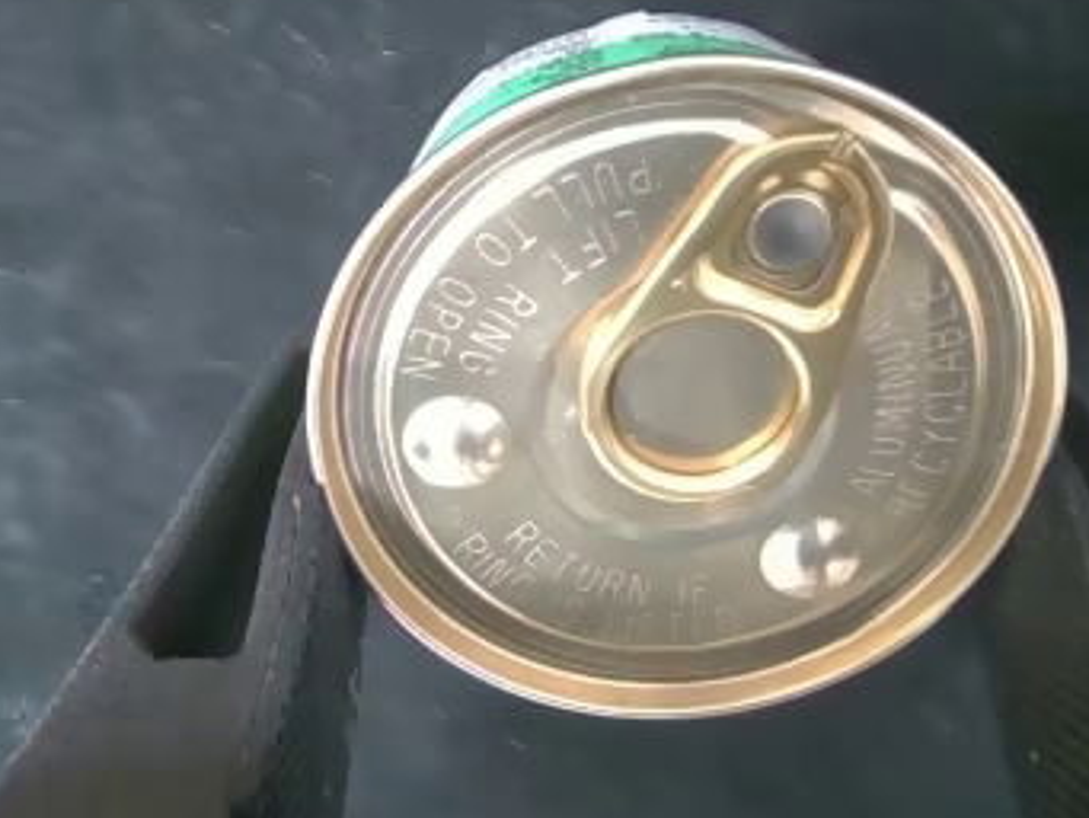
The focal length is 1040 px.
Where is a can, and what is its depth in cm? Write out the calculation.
Location: (685, 416)
Edges: (369, 228), (1000, 544)
Size in pixels = √((1000 - 369)² + (544 - 228)²) = 706 px
True size ≈ 6.8 cm
Distance from the camera = focal length · true size / size in pixels = 1040 · 6.8 / 706 = 10.0 cm
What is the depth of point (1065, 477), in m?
0.100
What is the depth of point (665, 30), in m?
0.098
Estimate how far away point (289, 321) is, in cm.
12.0
